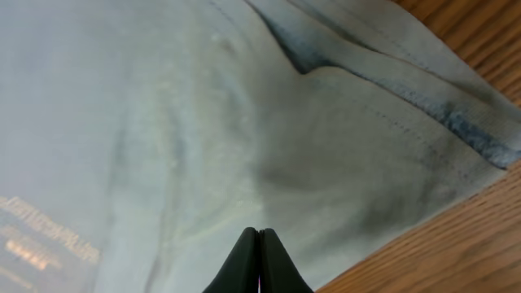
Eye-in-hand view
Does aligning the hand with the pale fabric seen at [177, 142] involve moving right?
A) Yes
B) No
B
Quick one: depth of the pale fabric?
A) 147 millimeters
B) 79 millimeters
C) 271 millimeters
A
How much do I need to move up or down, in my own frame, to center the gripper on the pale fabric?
12 millimeters up
